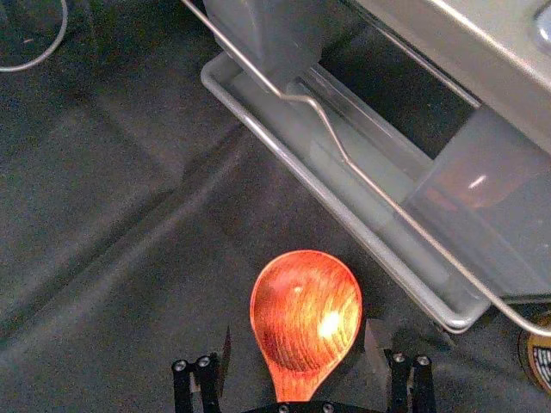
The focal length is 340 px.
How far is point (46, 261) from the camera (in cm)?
22.8
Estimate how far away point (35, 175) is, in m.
0.246
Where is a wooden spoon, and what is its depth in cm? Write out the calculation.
Pixel: (306, 297)
Edge pixels: (286, 254), (328, 373)
Apparent span = sqrt((328 - 286)^2 + (373 - 254)^2) = 126 px
Physical span: about 6.6 cm
Depth = focal length * physical span / apparent span = 340 * 6.6 / 126 = 17.8 cm
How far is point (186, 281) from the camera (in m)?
0.218
